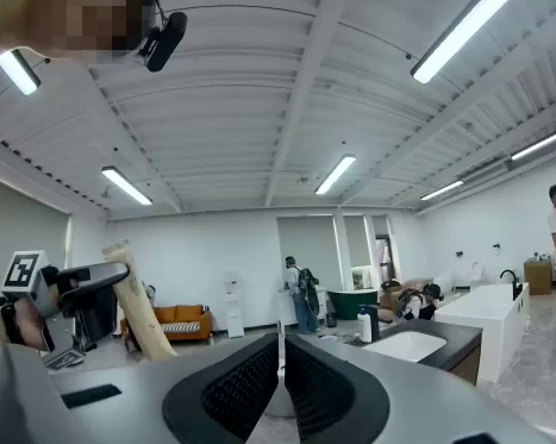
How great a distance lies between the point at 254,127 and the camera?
2.092 m

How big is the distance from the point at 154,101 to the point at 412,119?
9.905 feet

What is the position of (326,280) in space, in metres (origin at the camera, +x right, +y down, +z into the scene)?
(1.180, 1.391, 4.080)

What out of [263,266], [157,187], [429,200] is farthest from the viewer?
[429,200]

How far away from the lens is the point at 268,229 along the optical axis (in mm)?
4106

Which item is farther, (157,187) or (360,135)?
(157,187)

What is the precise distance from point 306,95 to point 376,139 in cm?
148.1

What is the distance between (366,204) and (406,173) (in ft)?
4.631

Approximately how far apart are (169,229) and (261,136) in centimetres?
291.1

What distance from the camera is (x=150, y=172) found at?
2.338 meters

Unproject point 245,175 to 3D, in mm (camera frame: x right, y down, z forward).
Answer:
(-558, -815, 3113)

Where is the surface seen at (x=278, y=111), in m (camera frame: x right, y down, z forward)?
(-0.004, -1.239, 1.887)

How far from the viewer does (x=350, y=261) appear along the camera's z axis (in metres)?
4.216

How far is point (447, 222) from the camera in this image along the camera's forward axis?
3.913 meters

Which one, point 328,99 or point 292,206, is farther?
point 292,206

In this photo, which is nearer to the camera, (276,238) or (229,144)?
(229,144)

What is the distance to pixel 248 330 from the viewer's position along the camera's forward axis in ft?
10.930

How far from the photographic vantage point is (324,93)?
1.677 metres

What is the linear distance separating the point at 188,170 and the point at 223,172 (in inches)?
21.78

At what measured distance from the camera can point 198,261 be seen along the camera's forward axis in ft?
11.830

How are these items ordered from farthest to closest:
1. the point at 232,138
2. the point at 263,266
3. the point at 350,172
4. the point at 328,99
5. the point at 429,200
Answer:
the point at 429,200, the point at 263,266, the point at 350,172, the point at 232,138, the point at 328,99

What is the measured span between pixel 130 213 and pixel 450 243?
26.779 feet

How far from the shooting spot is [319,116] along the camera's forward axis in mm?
1985
